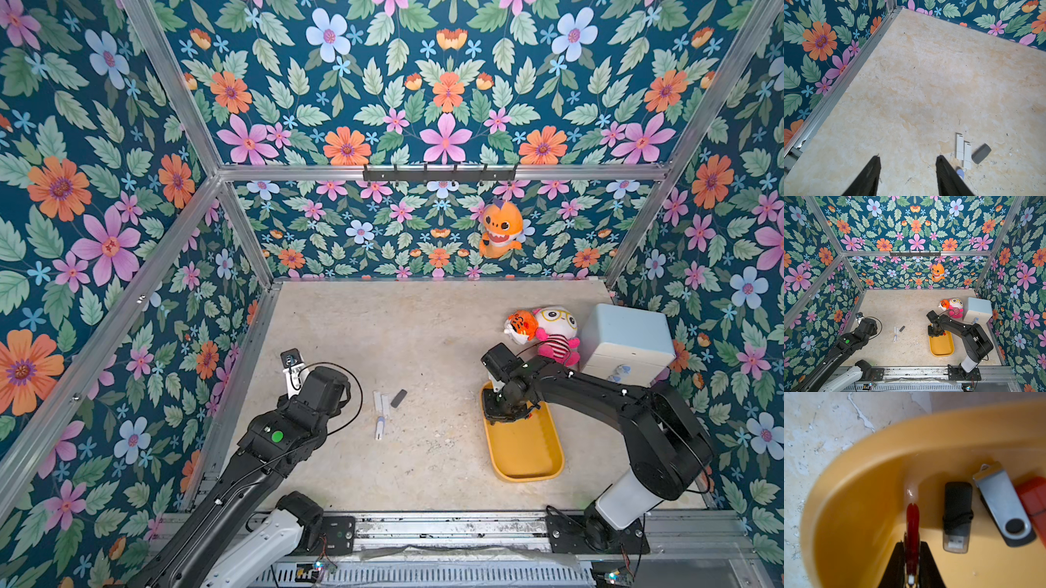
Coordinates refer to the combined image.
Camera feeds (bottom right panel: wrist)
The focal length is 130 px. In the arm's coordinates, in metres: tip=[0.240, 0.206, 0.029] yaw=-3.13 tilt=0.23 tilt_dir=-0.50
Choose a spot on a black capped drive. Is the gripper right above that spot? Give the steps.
Black capped drive: pixel (957, 510)
Spot straight below the gripper: (911, 530)
Offset right in the picture ≈ 0.033 m
Offset up in the picture ≈ 0.029 m
Picture right, in the arm's axes = (cos(yaw), sin(yaw)) = (cos(-3.13), sin(-3.13)) = (-1.000, -0.012)
Picture up, in the arm's axes = (-sin(yaw), cos(yaw)) = (0.012, -1.000)
Move = offset right * picture right + offset up * picture up = 0.033 * (-1.000, -0.012) + 0.029 * (0.012, -1.000) = (-0.033, -0.029) m
New position = tip + move = (0.240, 0.206) + (-0.033, -0.029) = (0.207, 0.177) m
Distance to move = sqrt((-0.033)^2 + (-0.029)^2) = 0.044 m
Lined up (within 0.02 m)? 0.044 >= 0.02, so no
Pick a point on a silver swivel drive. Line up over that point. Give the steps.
Silver swivel drive: pixel (1001, 503)
Spot straight below the gripper: (911, 530)
Offset right in the picture ≈ 0.056 m
Offset up in the picture ≈ 0.039 m
Picture right, in the arm's axes = (cos(yaw), sin(yaw)) = (cos(-3.13), sin(-3.13)) = (-1.000, -0.012)
Picture up, in the arm's axes = (-sin(yaw), cos(yaw)) = (0.012, -1.000)
Move = offset right * picture right + offset up * picture up = 0.056 * (-1.000, -0.012) + 0.039 * (0.012, -1.000) = (-0.056, -0.040) m
New position = tip + move = (0.240, 0.206) + (-0.056, -0.040) = (0.184, 0.166) m
Distance to move = sqrt((-0.056)^2 + (-0.040)^2) = 0.069 m
Lined up to begin with (within 0.02 m)? 0.069 >= 0.02, so no
